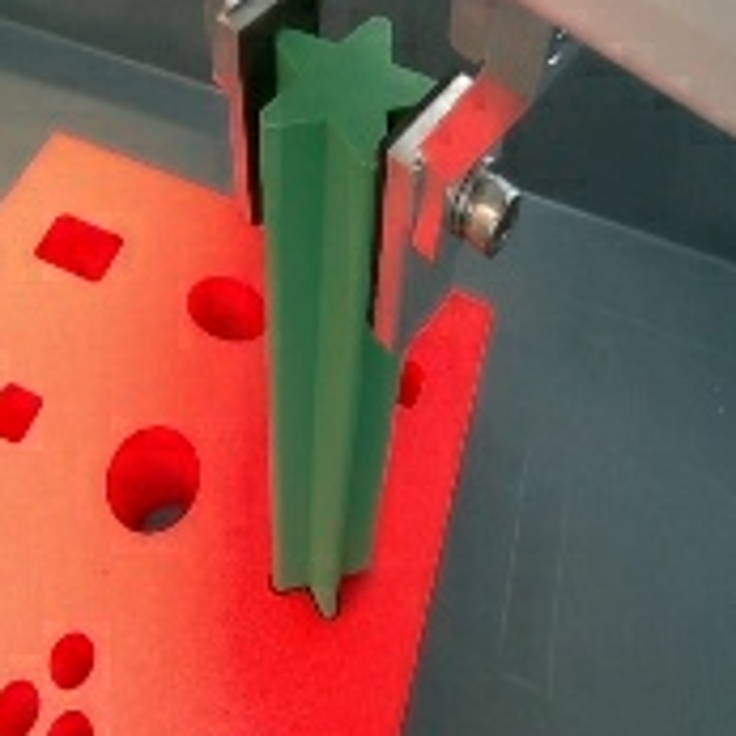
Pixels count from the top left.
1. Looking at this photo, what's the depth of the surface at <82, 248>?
308 mm.
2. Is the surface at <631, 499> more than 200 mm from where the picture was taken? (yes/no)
Yes.
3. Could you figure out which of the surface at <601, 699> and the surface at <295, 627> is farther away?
The surface at <601, 699>.
